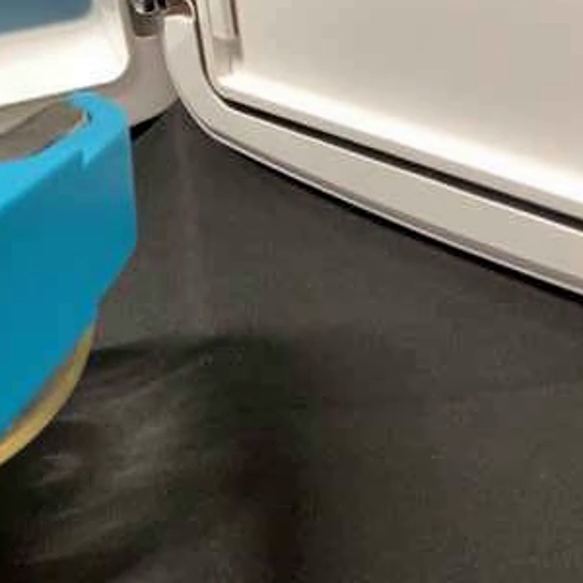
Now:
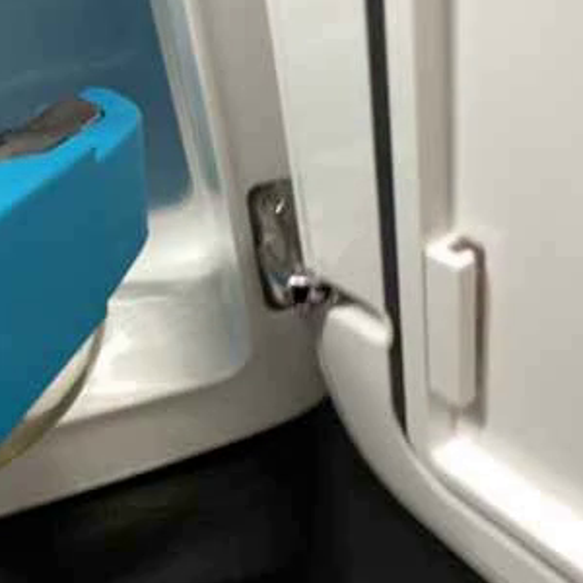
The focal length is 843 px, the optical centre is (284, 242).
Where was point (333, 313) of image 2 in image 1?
[167, 18]
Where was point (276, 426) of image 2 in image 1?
[149, 124]
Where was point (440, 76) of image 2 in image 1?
out of view
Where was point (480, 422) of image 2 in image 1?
[241, 55]
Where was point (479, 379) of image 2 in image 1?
[235, 24]
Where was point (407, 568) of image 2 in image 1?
[217, 164]
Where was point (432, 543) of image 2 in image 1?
[232, 155]
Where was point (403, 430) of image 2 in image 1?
[209, 81]
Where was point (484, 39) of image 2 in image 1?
out of view
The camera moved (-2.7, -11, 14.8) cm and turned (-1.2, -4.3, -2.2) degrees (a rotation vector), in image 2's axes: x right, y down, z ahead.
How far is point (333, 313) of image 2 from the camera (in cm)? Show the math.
In image 1: (167, 18)
Lens distortion: small
Without the rotation = (167, 18) rotated by (1.2, 4.3, 2.2) degrees = (239, -2)
Disparity in y = -2 - 313 = -315 px
Pixels from centre = -2 - 242 = -244 px
Depth = (focal length · move down - pixels from centre · move ahead) / disparity = (843 · (-11) - (-244) · 14.8) / (-315) = (-9273 - (-3611.2)) / (-315) = -5661.8 / (-315) = 18.0 cm
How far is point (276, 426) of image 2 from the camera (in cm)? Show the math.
In image 1: (149, 124)
Lens distortion: small
Without the rotation = (149, 124) rotated by (1.2, 4.3, 2.2) degrees = (218, 103)
Disparity in y = 103 - 426 = -323 px
Pixels from centre = 103 - 242 = -139 px
Depth = (focal length · move down - pixels from centre · move ahead) / disparity = (843 · (-11) - (-139) · 14.8) / (-323) = (-9273 - (-2057.2)) / (-323) = -7215.8 / (-323) = 22.3 cm
